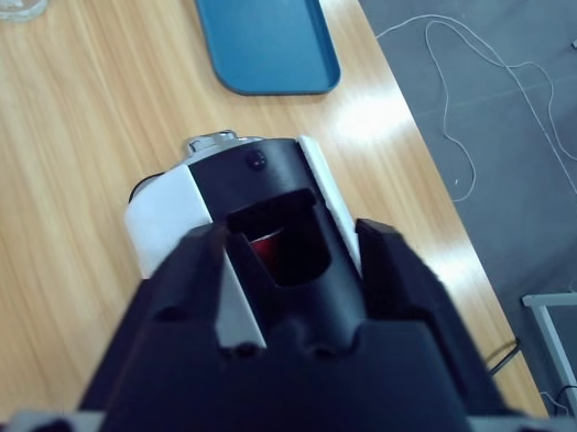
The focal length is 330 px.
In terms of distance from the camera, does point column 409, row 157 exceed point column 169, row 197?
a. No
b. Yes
b.
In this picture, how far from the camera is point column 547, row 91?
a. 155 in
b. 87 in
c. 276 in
b.
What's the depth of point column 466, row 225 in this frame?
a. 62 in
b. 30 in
a.
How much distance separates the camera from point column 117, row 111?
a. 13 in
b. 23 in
a.
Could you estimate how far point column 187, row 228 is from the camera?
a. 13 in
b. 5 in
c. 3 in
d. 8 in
b.
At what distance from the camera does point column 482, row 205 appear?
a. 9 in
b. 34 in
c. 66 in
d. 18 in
c.
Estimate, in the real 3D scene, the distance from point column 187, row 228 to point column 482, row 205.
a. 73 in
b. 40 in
a.
